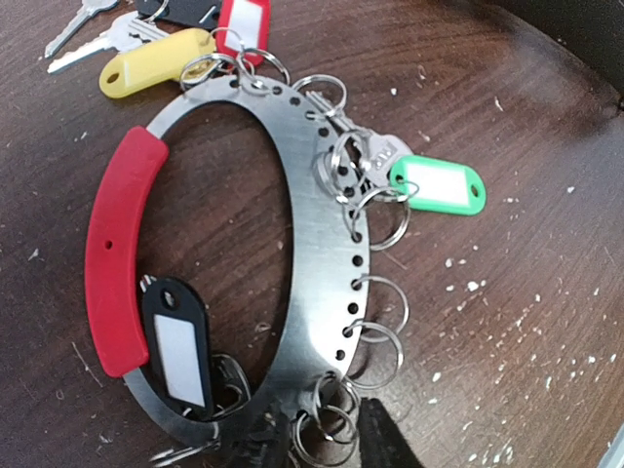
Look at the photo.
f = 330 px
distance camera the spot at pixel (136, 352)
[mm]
~85 millimeters
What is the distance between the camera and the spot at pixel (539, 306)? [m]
~0.135 meters
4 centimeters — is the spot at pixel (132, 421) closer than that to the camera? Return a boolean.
false
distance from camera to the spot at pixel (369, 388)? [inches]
~4.3 inches
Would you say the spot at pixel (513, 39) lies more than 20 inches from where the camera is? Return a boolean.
false
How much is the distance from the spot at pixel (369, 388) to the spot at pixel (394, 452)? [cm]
~4.6 centimeters
